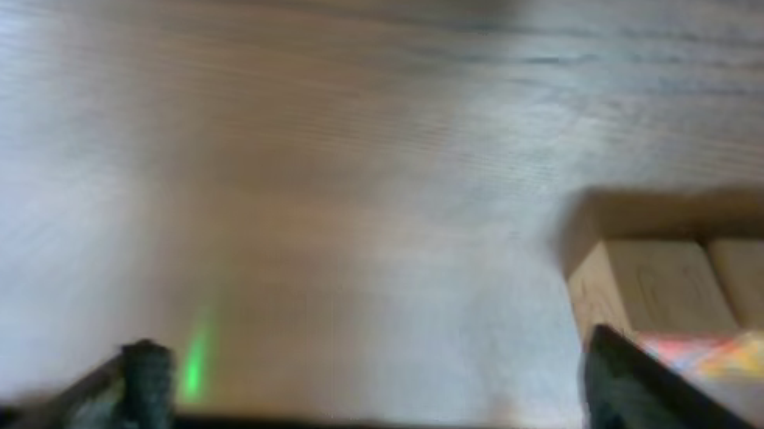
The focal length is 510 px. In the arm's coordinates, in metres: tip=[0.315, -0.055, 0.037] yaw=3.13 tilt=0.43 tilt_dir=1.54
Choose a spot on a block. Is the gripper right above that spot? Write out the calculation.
Block: pixel (641, 285)
Spot straight below the gripper: (358, 169)
Error right in the image ≈ 0.080 m
Error up in the image ≈ -0.033 m
Image right, in the arm's axes = (cos(yaw), sin(yaw)) = (cos(3.13), sin(3.13)) = (-1.000, 0.012)
Image up, in the arm's axes = (-sin(yaw), cos(yaw)) = (-0.012, -1.000)
Move = error right × image right + error up × image up = 0.080 × (-1.000, 0.012) + (-0.033) × (-0.012, -1.000) = (-0.080, 0.034) m
Goal = tip + move = (0.315, -0.055) + (-0.080, 0.034) = (0.235, -0.021) m
Length of the move = √((-0.080)² + 0.034²) = 0.087 m
Lined up (within 0.02 m)? 0.087 ≥ 0.02, so no
